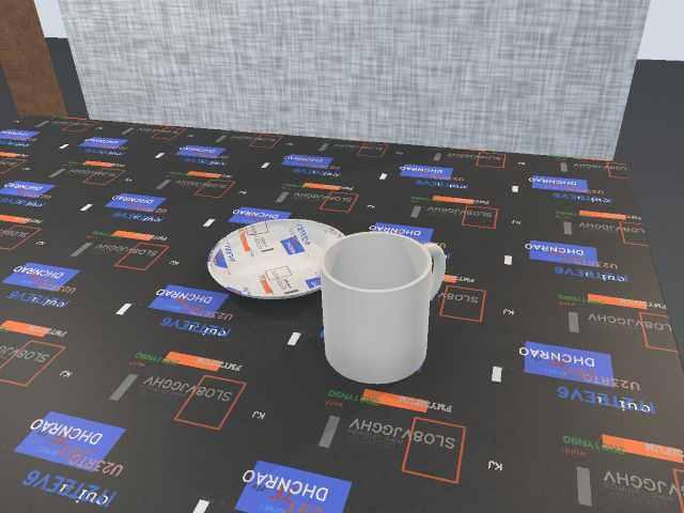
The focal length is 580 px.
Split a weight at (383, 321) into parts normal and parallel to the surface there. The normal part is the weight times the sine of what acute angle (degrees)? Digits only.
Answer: 0
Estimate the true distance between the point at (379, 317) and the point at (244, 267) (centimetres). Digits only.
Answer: 21.1
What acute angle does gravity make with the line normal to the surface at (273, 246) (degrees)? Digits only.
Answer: 1
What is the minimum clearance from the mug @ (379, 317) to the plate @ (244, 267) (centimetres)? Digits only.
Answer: 3.5
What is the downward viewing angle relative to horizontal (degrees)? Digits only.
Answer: 32
